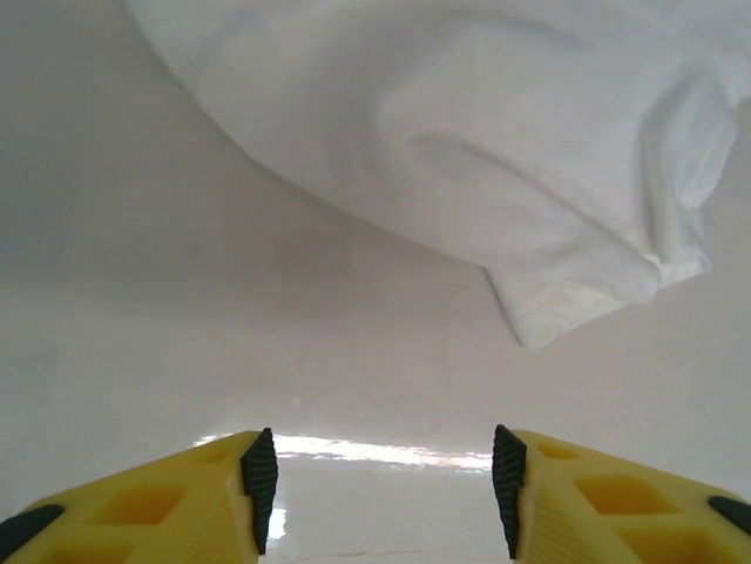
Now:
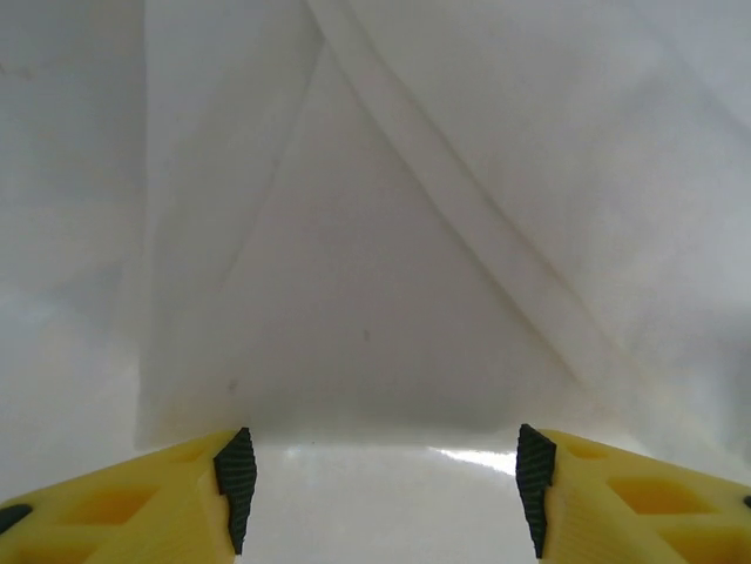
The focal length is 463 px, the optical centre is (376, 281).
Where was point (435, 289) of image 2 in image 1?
[268, 92]
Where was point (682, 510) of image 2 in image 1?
on the gripper
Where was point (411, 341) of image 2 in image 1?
[260, 130]
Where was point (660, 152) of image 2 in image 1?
out of view
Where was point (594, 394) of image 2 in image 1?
[390, 149]
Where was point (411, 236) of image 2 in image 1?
[245, 60]
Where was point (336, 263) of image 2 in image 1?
[200, 84]
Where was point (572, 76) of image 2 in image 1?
out of view
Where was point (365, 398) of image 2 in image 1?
[237, 176]
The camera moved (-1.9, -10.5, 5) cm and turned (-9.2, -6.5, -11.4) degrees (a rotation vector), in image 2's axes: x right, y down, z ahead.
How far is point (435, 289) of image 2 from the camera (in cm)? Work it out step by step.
Same point in image 1: (268, 92)
Lens distortion: small
With the camera's turn undone = (268, 92) rotated by (9.2, 6.5, 11.4) degrees = (365, -12)
Parallax in y = -12 - 289 = -301 px
Pixels from centre = -12 - 281 = -293 px
Depth = (focal length × move down - pixels from centre × move ahead) / parallax = (463 × (-10.5) - (-293) × 5) / (-301) = (-4861.5 - (-1465)) / (-301) = -3396.5 / (-301) = 11.3 cm
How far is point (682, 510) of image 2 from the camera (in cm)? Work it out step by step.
Same point in image 1: it moves with the camera, so can't triangulate
Estimated depth ≈ 6.5 cm
